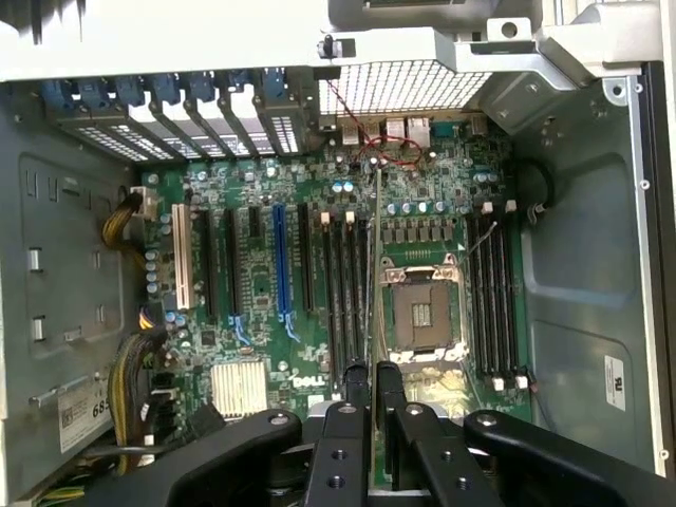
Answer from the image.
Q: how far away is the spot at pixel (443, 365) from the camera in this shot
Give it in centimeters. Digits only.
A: 35.1
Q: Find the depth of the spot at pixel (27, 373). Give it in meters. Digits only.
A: 0.220
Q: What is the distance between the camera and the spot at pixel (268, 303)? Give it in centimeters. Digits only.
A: 35.5
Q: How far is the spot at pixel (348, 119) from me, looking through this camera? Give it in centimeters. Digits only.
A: 33.0
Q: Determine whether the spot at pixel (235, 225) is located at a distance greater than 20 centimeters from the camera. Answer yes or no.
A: yes
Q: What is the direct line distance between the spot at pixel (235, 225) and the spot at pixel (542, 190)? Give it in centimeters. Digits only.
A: 24.9
